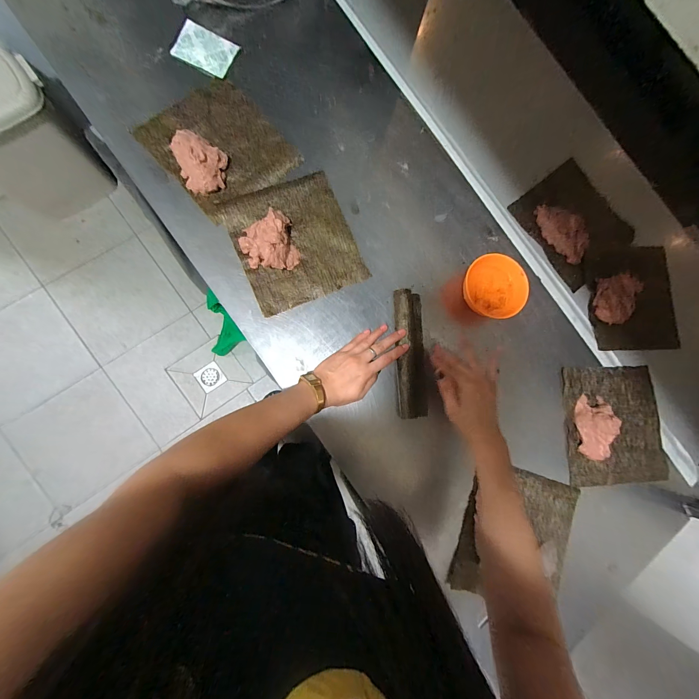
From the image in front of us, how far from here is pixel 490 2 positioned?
0.525 metres

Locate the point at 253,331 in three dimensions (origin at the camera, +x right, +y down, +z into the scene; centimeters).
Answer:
(-15.0, -2.8, 46.4)

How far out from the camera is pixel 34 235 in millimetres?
1137

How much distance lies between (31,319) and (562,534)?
1.703 meters

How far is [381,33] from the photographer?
1.821 ft

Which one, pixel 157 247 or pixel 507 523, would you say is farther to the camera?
pixel 157 247

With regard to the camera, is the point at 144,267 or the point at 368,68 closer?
the point at 368,68

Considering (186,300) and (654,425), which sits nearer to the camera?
(654,425)

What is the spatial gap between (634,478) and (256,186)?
811mm

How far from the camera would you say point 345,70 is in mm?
533

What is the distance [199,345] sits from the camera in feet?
4.018

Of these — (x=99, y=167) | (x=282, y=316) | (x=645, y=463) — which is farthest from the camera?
(x=99, y=167)

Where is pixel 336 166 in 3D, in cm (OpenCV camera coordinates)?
(-2.2, -31.2, 50.9)

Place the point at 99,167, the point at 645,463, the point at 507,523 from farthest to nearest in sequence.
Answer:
the point at 99,167, the point at 645,463, the point at 507,523

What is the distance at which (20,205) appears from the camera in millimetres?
1087

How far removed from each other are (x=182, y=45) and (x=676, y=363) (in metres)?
1.050

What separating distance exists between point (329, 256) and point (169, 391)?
103.1 centimetres

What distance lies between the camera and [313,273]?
0.483 m

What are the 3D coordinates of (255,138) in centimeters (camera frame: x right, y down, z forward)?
(-15.7, -35.2, 49.6)

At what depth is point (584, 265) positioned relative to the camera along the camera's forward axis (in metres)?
0.557

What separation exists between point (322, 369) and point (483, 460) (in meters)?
0.251

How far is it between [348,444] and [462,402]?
0.180 m

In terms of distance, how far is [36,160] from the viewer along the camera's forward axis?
1033 mm
